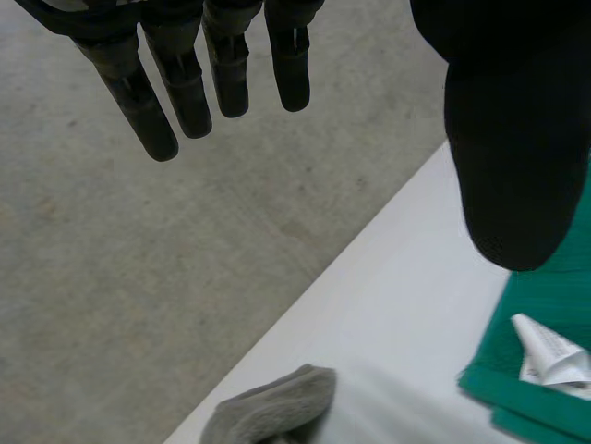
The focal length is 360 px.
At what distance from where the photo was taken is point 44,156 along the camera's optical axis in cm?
57.4

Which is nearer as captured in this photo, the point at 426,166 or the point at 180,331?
the point at 180,331

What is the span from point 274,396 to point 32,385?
0.429m

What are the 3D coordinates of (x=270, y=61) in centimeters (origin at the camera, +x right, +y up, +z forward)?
(-5.2, 32.3, 71.2)

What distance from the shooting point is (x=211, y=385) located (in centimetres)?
64.1

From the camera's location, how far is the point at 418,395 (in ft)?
1.015

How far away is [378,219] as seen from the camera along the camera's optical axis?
0.746 m

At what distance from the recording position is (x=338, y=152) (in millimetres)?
754

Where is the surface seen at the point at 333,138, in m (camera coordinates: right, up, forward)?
(0.078, 0.180, 0.752)

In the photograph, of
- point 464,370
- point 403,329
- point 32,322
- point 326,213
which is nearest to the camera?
point 464,370

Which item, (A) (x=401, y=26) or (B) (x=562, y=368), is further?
(A) (x=401, y=26)

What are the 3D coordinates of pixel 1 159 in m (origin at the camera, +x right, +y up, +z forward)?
(-0.455, 0.101, 0.554)

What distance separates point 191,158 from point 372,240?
14.22 inches

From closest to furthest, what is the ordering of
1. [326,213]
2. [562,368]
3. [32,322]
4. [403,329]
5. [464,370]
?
1. [562,368]
2. [464,370]
3. [403,329]
4. [32,322]
5. [326,213]

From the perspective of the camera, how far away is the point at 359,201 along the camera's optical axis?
0.765 metres

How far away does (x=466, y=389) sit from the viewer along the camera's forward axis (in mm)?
277

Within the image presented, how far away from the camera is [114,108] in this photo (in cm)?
61.2

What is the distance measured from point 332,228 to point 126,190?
0.389 m

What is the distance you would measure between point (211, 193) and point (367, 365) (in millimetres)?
414

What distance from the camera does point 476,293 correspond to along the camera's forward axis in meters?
0.357

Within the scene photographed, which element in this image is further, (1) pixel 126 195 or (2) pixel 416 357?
(1) pixel 126 195

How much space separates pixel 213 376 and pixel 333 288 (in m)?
0.267

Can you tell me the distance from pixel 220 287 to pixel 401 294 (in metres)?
0.340
